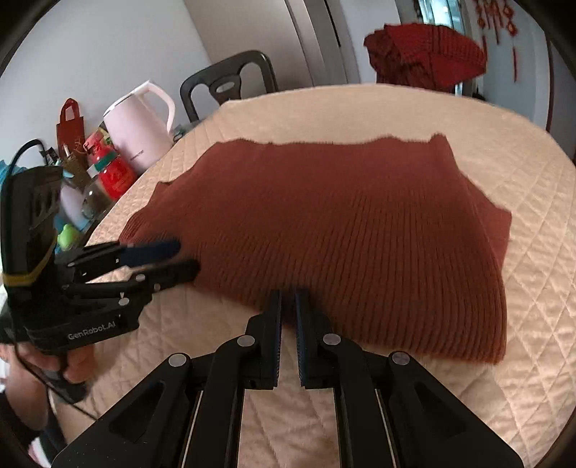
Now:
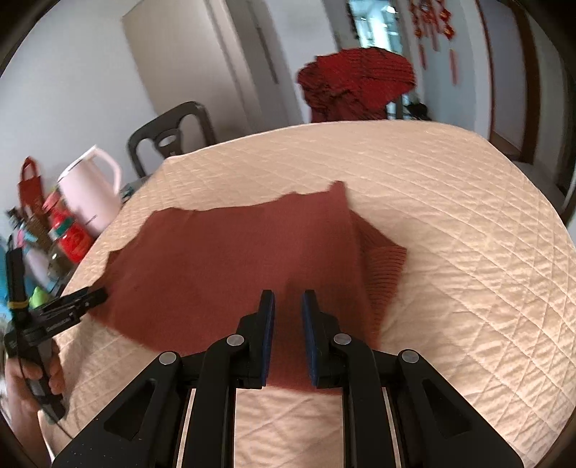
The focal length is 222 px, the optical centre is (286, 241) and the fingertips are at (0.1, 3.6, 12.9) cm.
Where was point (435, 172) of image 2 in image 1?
[517, 155]
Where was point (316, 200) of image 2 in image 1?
[417, 148]
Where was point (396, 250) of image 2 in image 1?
[502, 213]
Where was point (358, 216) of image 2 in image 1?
[461, 172]
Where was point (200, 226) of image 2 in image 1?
[276, 160]
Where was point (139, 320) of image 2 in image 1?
[193, 257]
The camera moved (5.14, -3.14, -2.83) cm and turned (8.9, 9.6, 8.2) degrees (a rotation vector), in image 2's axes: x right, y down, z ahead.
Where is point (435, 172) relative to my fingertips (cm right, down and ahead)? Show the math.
Match in image 1: (517, 155)
Lens distortion: too large to triangulate
Depth: about 24.1 cm
Right of the camera: about 20.4 cm
Down from the camera: about -9.5 cm
Offset = (right, down, depth) - fingertips = (20.4, -9.5, 24.1) - (0.1, 3.6, 12.9) = (20.3, -13.1, 11.2) cm
Would closing now pinch that exact spot? no
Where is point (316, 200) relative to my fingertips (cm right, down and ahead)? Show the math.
Match in image 1: (417, 148)
Lens distortion: too large to triangulate
Depth: about 22.1 cm
Right of the camera: about 3.1 cm
Down from the camera: about -4.2 cm
Offset = (right, down, depth) - fingertips = (3.1, -4.2, 22.1) - (0.1, 3.6, 12.9) = (3.0, -7.8, 9.2) cm
Would closing now pinch that exact spot? no
